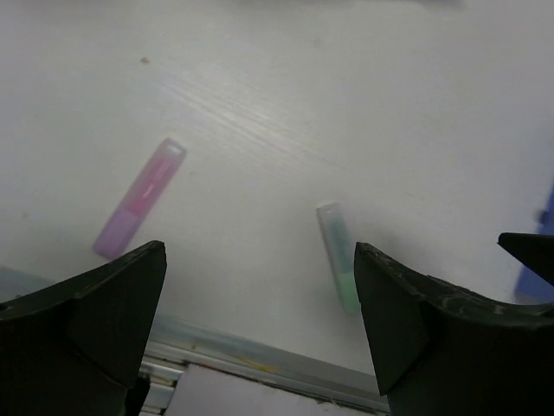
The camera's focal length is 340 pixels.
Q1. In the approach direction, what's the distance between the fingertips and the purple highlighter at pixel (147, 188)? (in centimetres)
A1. About 11.9 centimetres along the axis.

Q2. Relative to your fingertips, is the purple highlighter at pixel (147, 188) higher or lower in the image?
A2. The purple highlighter at pixel (147, 188) is higher in the image.

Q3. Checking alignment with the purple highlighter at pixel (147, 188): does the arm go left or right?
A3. The answer is left.

